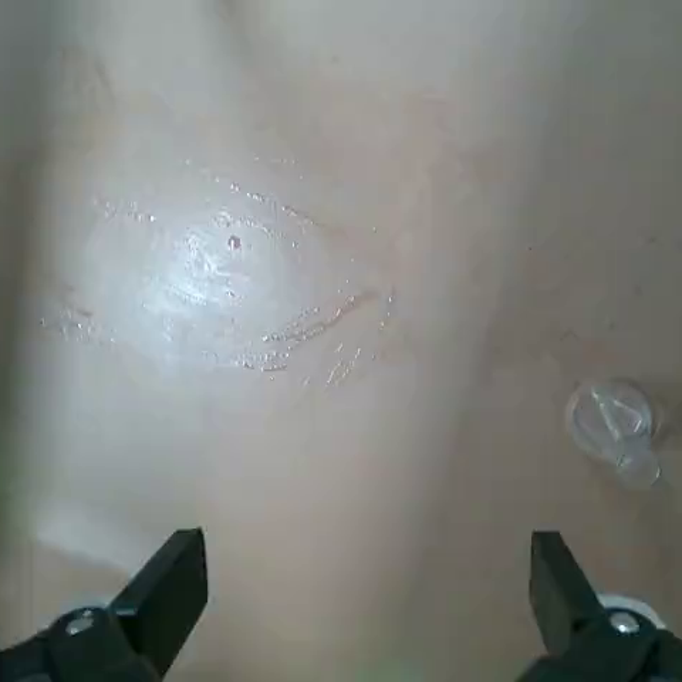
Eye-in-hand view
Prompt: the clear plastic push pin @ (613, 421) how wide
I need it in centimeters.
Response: Around 11.6 cm across.

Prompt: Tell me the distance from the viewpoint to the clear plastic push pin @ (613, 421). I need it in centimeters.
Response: 60.5 cm.

